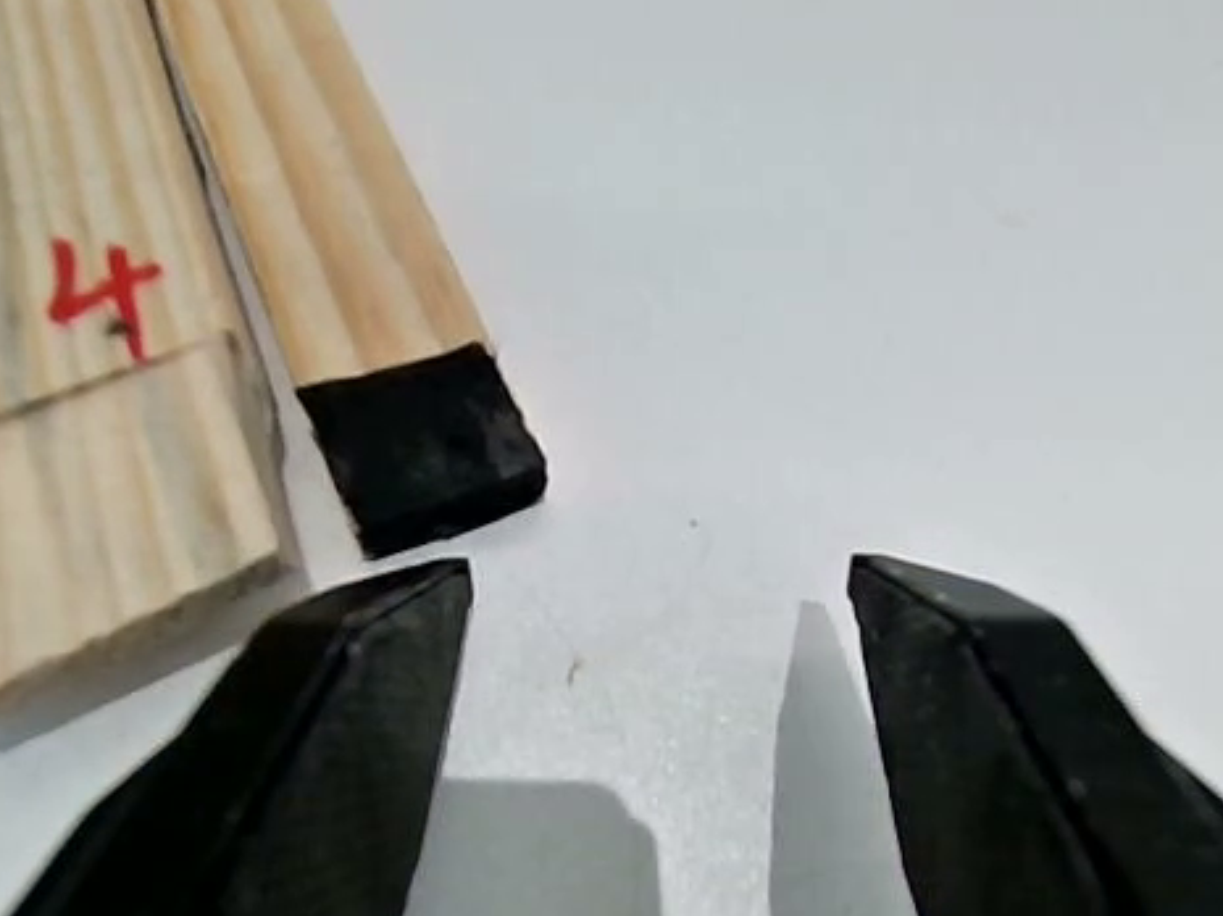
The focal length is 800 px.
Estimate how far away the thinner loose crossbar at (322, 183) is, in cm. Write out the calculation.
Actual span ≈ 2.8 cm
Edge pixels: (238, 218), (398, 152)
Span in pixels = √((398 − 238)² + (218 − 152)²) = 173 px
Distance from the camera = focal length × actual span ÷ span in pixels = 800 × 2.8 ÷ 173 = 12.9 cm
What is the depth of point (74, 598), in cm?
9.8
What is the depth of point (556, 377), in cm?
13.4
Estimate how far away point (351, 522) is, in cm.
12.1
